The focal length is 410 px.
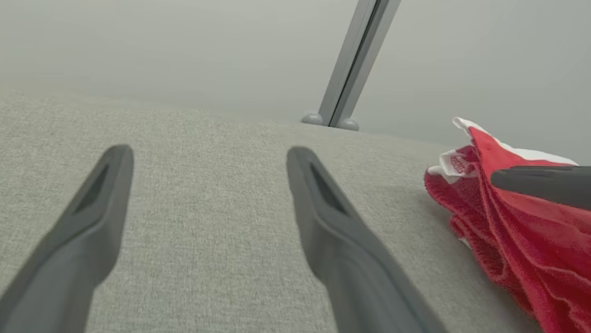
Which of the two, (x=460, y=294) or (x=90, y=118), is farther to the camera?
(x=90, y=118)

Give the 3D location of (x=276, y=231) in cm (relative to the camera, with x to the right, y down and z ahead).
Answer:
(-1.3, 4.3, 27.9)

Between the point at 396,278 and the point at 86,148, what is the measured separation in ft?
0.959

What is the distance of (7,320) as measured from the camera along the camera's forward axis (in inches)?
2.24

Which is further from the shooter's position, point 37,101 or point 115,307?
point 37,101

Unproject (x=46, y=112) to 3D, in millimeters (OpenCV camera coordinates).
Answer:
(-221, -48, 331)

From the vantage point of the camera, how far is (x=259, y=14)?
643 mm

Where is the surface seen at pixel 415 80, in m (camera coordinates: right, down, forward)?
(0.214, -0.157, 0.769)

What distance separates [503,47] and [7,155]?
0.780 metres

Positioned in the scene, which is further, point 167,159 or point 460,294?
point 167,159

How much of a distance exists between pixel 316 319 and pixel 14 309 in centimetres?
19.2

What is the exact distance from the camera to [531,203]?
0.904 ft

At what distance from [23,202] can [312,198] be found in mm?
229

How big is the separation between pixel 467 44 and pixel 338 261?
0.762m

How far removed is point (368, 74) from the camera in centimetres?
74.7

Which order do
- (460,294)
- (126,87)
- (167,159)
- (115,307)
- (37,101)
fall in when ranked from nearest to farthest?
1. (115,307)
2. (460,294)
3. (167,159)
4. (37,101)
5. (126,87)

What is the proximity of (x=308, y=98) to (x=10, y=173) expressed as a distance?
0.557 metres

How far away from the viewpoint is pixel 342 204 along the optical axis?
0.286 ft

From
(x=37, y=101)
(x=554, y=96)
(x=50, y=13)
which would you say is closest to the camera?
(x=37, y=101)

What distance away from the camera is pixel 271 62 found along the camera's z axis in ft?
2.275

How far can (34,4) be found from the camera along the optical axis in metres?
0.560

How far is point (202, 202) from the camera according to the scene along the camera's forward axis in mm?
282

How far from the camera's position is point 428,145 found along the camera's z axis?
0.487m
